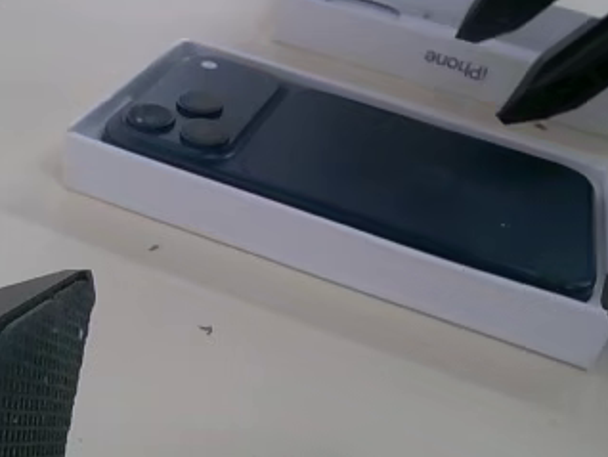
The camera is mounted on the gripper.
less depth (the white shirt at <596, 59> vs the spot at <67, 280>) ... No white shirt in view
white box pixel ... <245, 201>
